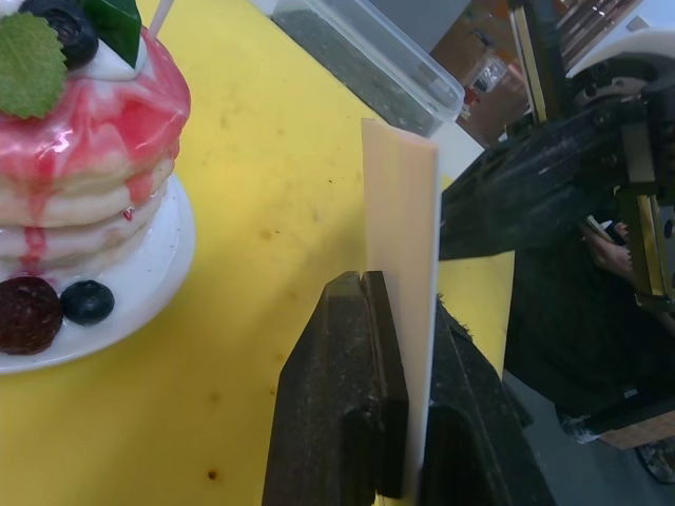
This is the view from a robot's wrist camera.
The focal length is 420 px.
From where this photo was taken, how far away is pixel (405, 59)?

0.478 m

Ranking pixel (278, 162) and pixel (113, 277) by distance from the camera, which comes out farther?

Pixel (278, 162)

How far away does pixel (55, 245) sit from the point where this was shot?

0.113 m

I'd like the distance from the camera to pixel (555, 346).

0.901 m

